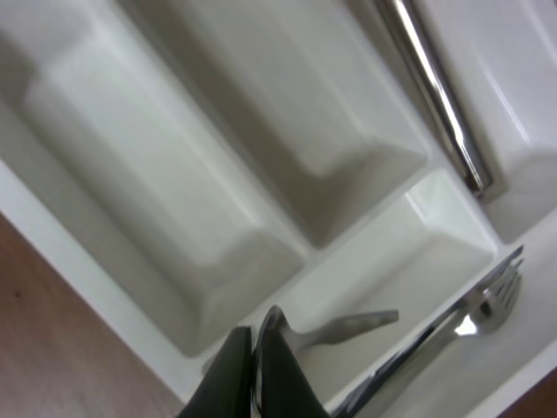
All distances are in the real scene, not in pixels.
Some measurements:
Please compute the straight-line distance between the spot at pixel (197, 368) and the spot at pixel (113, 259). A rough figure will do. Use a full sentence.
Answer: Taking depth into account, the spot at pixel (197, 368) and the spot at pixel (113, 259) are 3 inches apart.
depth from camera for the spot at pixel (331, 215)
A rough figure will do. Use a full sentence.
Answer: The range from the camera to the spot at pixel (331, 215) is 10 inches.
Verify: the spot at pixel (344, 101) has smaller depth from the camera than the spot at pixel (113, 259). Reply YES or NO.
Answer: NO
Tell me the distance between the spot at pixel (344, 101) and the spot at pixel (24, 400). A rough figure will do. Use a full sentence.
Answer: Measured in 3D, the distance from the spot at pixel (344, 101) to the spot at pixel (24, 400) is 12 inches.
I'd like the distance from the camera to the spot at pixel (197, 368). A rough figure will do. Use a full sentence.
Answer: The depth of the spot at pixel (197, 368) is 9 inches.
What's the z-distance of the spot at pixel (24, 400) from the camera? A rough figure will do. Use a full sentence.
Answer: The camera's distance to the spot at pixel (24, 400) comes out to 10 inches.
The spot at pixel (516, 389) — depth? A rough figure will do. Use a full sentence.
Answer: The spot at pixel (516, 389) sits 11 inches from the camera.
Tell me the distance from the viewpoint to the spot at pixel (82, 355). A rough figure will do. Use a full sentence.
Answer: The distance between the lens and the spot at pixel (82, 355) is 10 inches.
